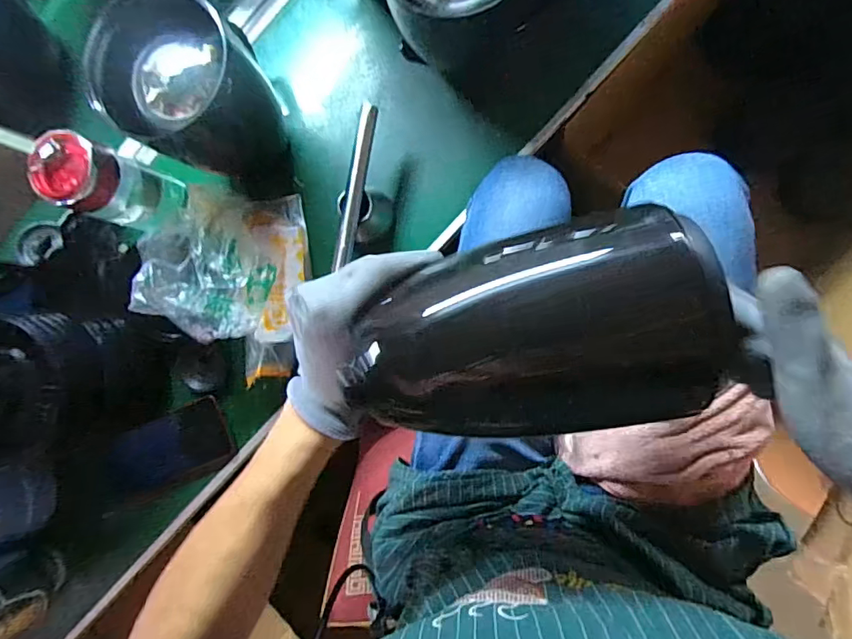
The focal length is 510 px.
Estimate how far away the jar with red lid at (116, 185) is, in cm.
51.0
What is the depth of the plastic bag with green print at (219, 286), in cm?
52.5
